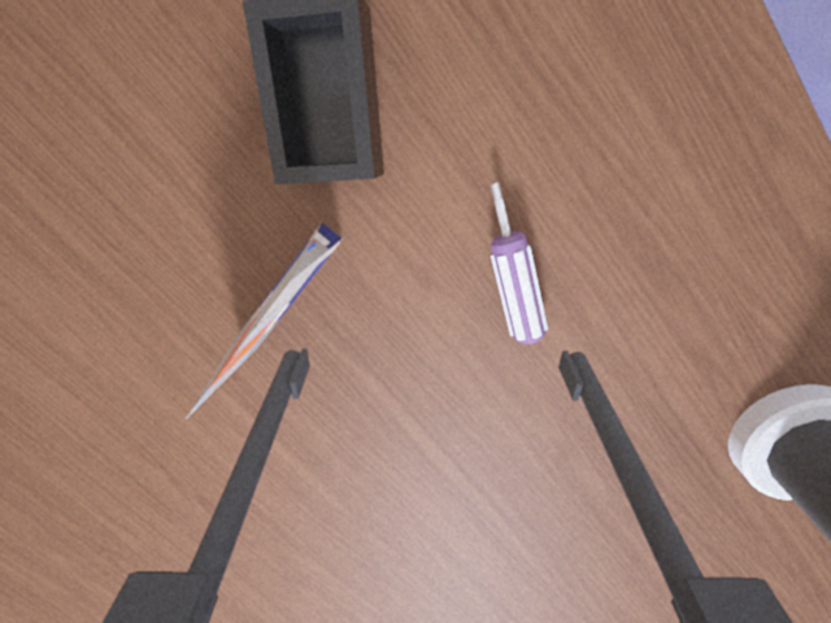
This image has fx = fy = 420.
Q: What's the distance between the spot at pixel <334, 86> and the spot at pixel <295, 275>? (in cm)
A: 12
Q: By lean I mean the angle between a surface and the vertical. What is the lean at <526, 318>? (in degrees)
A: 83
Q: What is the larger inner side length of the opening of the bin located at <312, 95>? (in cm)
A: 7
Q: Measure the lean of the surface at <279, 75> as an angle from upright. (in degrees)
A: 0
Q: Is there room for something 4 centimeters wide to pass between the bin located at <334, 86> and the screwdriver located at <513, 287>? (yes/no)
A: Yes.
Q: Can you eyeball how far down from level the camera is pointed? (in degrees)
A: 67
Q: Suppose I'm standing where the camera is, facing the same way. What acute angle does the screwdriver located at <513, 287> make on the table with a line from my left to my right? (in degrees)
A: 73
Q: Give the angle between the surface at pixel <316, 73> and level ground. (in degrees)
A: 0
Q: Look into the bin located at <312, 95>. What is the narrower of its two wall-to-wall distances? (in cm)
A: 4
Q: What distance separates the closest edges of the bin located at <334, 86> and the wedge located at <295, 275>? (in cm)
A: 3
